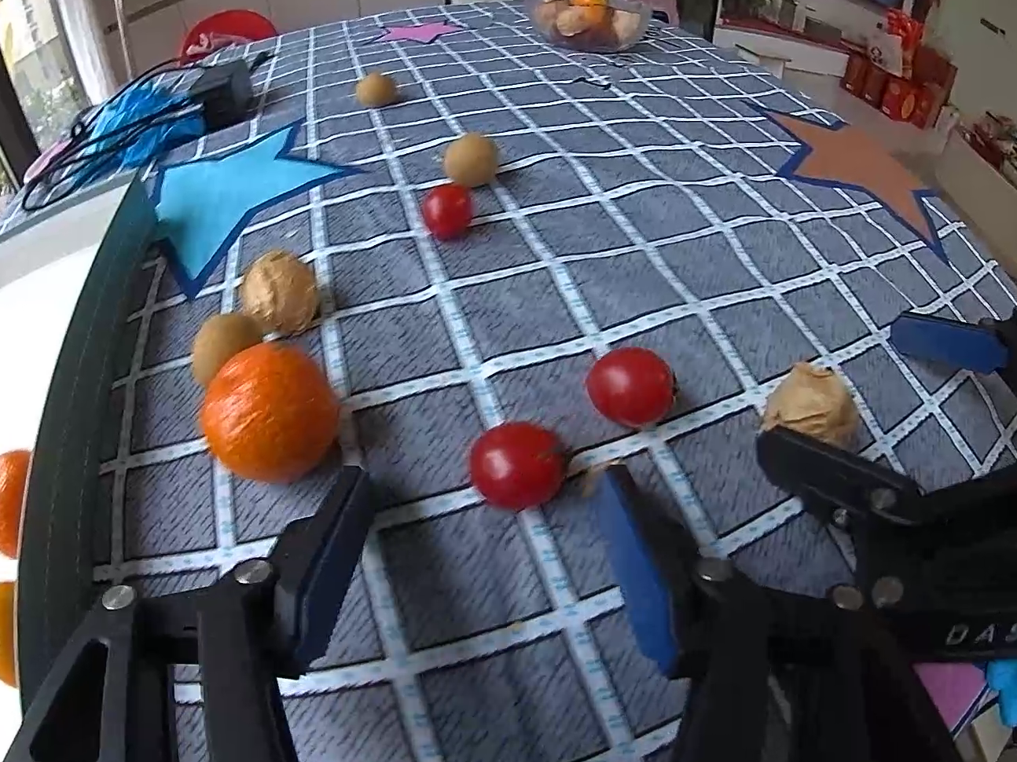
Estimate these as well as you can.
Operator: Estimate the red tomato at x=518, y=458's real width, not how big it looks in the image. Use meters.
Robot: Looks like 0.024 meters.
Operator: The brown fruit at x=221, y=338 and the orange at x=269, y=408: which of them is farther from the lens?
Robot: The more distant is the brown fruit.
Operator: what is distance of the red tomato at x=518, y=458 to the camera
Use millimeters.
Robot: It's about 113 millimeters away.
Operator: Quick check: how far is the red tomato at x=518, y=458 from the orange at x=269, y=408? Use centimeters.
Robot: Roughly 6.2 centimeters in a straight line.
